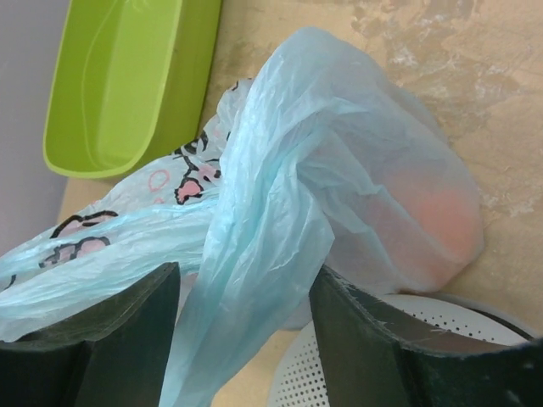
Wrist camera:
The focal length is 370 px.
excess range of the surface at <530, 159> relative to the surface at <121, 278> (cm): 10
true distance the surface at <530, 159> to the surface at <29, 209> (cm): 73
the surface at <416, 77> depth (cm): 31
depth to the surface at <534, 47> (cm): 27
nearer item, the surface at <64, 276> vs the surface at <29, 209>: surface at <64, 276>
